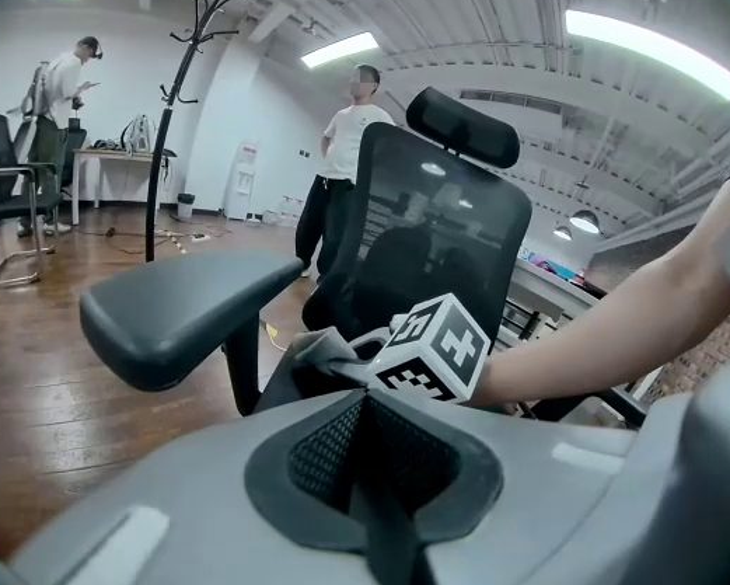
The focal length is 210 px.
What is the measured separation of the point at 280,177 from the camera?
10.288 ft

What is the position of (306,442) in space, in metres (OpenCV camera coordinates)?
(-0.021, 0.053, 0.065)

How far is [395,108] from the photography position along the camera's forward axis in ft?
11.100

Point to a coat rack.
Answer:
(163,135)

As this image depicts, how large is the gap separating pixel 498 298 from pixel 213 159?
3.516 meters

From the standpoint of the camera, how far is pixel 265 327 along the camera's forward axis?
1.055 m

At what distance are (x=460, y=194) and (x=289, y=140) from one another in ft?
11.900

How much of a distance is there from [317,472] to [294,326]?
3.829 ft

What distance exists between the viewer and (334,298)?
448 mm

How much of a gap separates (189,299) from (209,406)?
0.749m

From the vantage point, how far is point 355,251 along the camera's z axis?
441 millimetres

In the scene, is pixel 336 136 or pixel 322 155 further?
pixel 322 155

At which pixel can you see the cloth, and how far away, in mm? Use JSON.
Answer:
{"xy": [320, 350], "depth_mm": 277}

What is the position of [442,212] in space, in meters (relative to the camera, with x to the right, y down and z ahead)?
(0.188, -0.194, 0.479)

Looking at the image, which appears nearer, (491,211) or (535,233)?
(491,211)

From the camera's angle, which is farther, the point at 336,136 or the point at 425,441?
the point at 336,136

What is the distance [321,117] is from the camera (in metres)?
3.064

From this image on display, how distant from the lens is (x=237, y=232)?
7.687 feet

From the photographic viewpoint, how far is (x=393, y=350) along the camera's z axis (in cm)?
17.4
